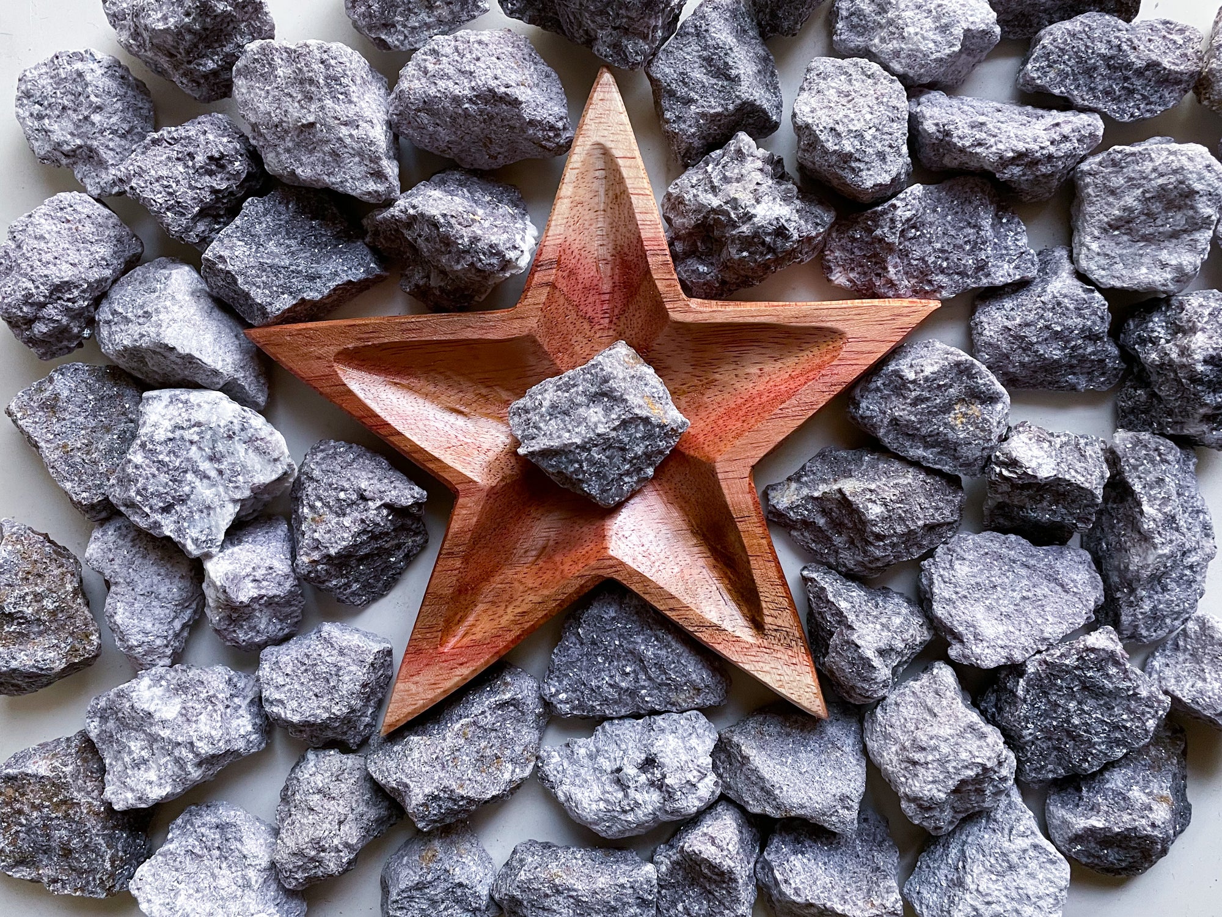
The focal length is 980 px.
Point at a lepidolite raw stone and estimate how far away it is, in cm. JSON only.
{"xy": [1073, 707], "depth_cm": 20.5}
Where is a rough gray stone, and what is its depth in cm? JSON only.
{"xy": [929, 242], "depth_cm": 20.5}
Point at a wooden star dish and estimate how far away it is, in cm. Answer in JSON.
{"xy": [556, 524], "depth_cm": 21.7}
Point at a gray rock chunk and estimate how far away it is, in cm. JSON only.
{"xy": [1150, 538], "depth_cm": 20.4}
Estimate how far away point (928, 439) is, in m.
0.205
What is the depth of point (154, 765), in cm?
20.7
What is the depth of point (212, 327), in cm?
20.8
